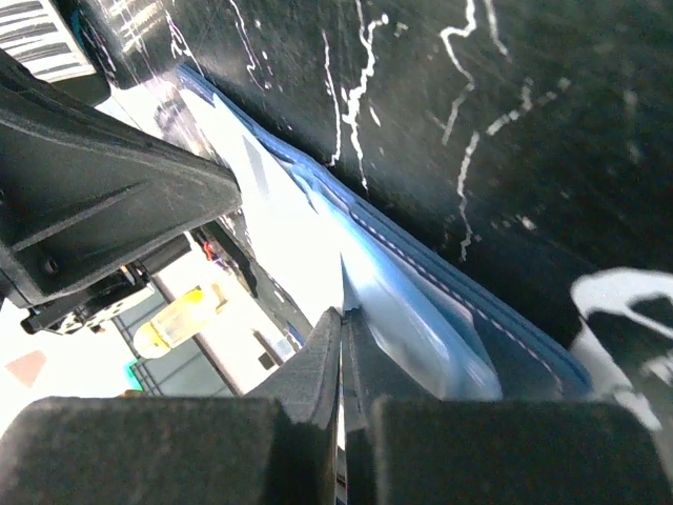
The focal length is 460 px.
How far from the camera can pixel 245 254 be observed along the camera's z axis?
36.0cm

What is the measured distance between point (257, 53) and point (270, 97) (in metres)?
0.01

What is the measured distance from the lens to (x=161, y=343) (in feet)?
2.74

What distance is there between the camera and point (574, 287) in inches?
2.60

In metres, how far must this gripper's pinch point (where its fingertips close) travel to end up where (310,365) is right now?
0.06

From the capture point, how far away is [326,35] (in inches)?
3.11

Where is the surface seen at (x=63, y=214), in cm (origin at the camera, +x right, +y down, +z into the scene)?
(-9.4, -1.3, 15.8)

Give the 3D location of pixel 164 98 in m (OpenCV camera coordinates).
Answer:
(-0.082, -0.074, 0.220)

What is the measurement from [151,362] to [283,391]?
2.49m

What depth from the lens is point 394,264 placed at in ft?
0.31

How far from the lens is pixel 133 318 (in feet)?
7.83

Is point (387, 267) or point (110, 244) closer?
point (387, 267)

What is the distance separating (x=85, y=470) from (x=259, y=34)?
0.09 metres

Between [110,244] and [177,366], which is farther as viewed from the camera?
[177,366]

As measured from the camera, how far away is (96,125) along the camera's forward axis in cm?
15.8

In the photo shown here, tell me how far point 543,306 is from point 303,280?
10.4 centimetres

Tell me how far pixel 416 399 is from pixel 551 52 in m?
0.04

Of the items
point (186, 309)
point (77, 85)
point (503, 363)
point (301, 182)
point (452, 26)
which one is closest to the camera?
point (452, 26)

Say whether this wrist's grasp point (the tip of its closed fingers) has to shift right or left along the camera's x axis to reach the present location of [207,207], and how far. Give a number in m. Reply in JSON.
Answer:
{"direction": "left", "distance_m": 0.053}

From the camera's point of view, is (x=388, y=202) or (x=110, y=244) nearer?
(x=388, y=202)

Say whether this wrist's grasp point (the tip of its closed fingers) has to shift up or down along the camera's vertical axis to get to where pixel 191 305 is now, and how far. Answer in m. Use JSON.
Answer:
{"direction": "down", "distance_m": 0.080}

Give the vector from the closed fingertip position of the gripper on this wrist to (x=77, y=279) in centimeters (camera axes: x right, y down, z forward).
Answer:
(-9.6, -1.1, 1.8)

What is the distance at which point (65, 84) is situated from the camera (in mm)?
302

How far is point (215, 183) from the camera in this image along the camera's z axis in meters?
0.18

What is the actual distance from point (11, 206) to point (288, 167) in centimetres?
10.2

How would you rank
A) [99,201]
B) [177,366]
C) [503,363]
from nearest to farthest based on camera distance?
[503,363]
[99,201]
[177,366]

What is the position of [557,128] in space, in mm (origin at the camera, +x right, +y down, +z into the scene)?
(26, -14, 52)
